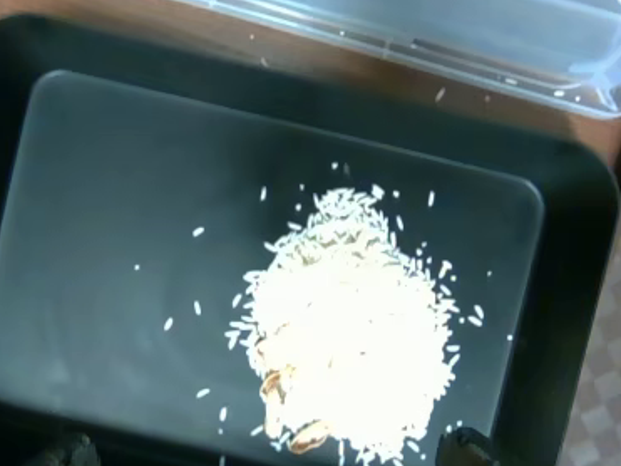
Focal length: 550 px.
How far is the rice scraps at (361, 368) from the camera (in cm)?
26.1
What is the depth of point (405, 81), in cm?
25.4
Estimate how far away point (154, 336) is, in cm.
25.5
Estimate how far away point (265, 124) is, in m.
0.253
